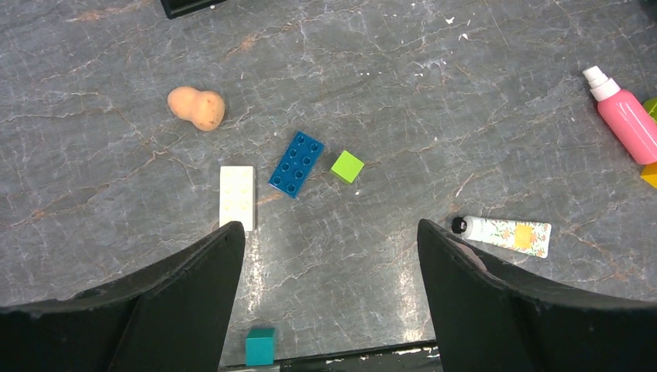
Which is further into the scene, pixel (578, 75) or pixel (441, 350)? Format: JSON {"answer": "pixel (578, 75)"}
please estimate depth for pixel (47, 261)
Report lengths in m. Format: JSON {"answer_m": 0.323}
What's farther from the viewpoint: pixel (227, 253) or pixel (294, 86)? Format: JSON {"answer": "pixel (294, 86)"}
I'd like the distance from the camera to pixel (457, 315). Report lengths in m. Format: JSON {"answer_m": 0.102}
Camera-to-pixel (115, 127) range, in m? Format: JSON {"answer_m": 0.340}
